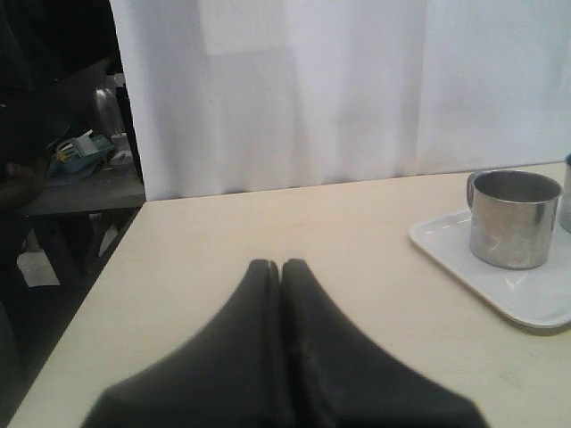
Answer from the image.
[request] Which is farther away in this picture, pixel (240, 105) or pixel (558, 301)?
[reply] Pixel (240, 105)
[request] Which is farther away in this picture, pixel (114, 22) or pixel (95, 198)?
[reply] Pixel (95, 198)
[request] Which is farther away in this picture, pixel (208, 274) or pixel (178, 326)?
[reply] Pixel (208, 274)
